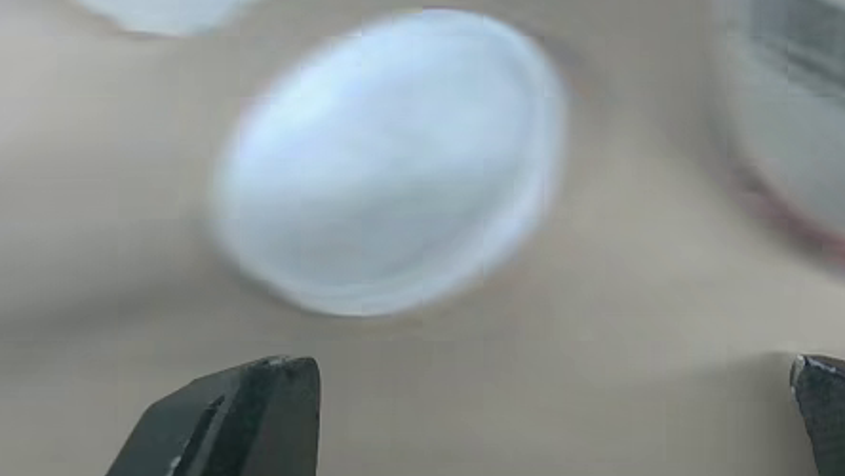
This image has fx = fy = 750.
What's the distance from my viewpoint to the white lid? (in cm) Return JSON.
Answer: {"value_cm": 12.7}
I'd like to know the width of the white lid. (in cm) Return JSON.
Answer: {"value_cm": 6.1}
